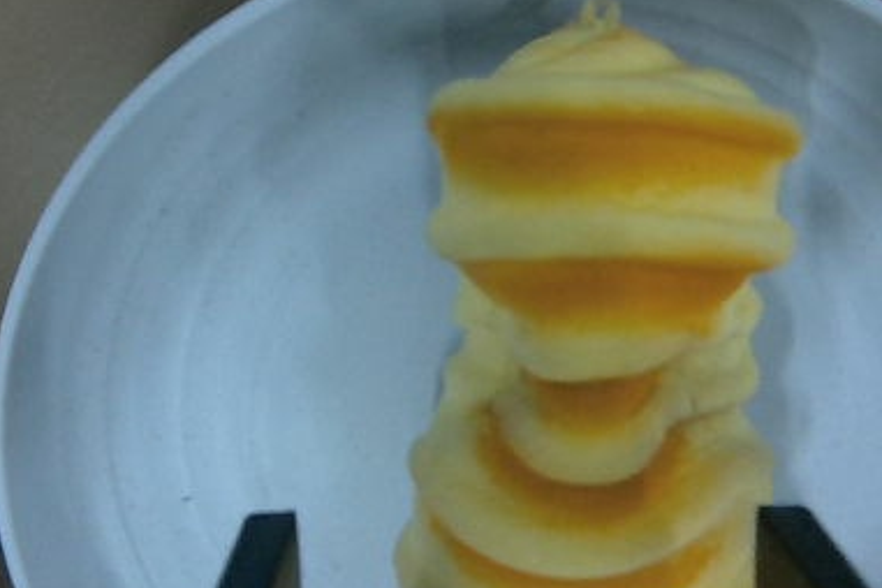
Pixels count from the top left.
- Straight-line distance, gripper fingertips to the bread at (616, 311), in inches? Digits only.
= 1.6
